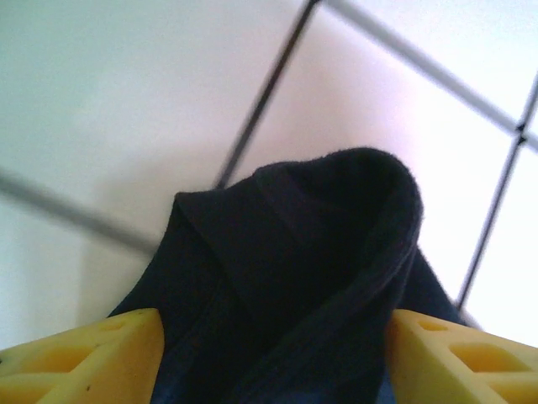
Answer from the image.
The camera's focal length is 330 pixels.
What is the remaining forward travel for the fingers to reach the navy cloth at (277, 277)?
9 millimeters
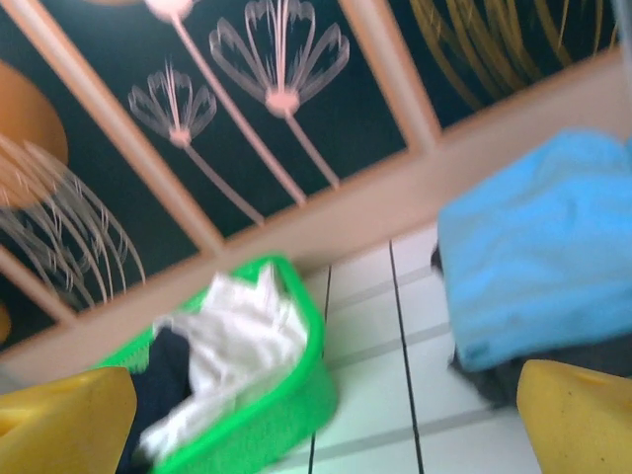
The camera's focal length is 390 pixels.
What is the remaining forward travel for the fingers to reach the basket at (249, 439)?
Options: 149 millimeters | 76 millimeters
149 millimeters
